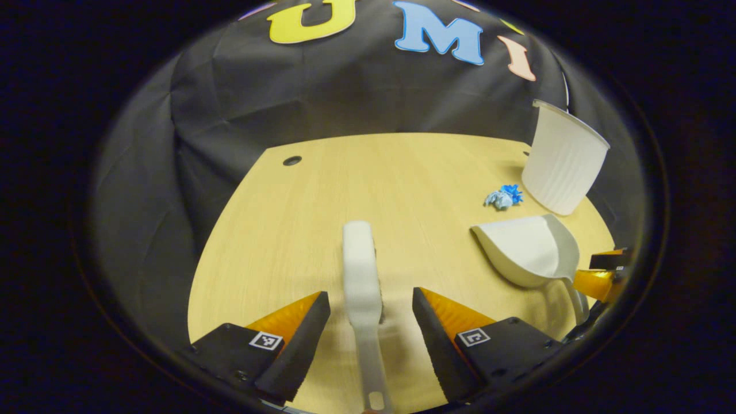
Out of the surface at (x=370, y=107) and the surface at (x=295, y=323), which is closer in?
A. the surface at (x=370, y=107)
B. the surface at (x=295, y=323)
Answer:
B.
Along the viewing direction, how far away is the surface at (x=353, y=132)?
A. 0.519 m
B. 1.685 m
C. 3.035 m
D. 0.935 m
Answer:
A.
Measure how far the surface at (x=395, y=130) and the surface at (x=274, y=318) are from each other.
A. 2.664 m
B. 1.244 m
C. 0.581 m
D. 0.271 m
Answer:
C.
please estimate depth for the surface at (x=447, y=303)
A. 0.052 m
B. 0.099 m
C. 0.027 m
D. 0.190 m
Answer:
B.
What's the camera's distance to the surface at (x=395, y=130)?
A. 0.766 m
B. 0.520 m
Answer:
B.
